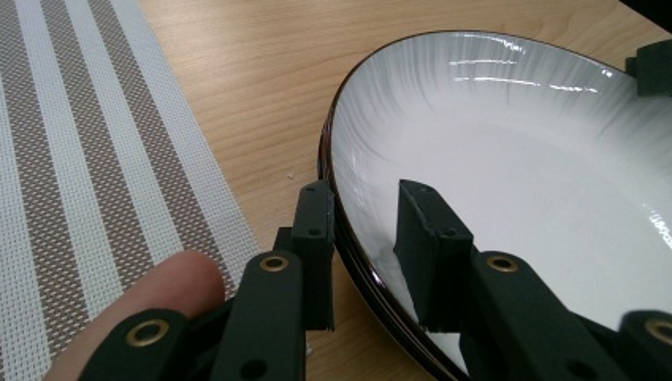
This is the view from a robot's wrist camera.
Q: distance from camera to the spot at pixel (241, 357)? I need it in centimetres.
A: 4.7cm.
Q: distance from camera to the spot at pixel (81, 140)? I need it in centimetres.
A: 14.8cm.
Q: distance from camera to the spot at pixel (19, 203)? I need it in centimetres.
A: 12.8cm.
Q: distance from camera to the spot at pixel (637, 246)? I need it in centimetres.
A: 16.3cm.
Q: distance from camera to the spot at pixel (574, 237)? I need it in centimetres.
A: 16.2cm.
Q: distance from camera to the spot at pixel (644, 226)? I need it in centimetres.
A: 16.9cm.
